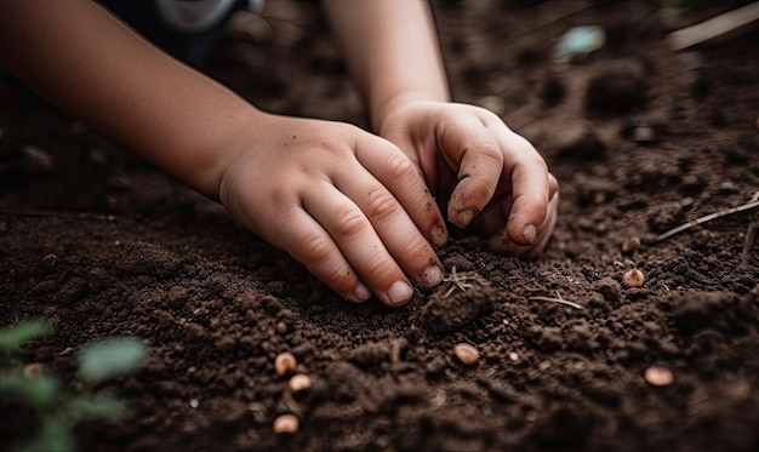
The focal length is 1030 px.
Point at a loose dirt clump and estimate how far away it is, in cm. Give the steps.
Location: (457, 302)
Opposite edges: (422, 325), (489, 281)
Span in pixels = sqrt((489 - 422)**2 + (325 - 281)**2) = 80 px
Real span ~ 3.4 cm
Depth = focal length * real span / span in pixels = 1030 * 3.4 / 80 = 43.8 cm
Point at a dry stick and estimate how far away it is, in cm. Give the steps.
Location: (558, 301)
Opposite edges: (530, 297), (581, 307)
Span in pixels = sqrt((581 - 530)**2 + (307 - 297)**2) = 52 px
Real span ~ 2.3 cm
Depth = focal length * real span / span in pixels = 1030 * 2.3 / 52 = 45.6 cm
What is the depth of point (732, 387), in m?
0.385
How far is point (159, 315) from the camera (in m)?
0.443
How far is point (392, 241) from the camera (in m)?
0.448
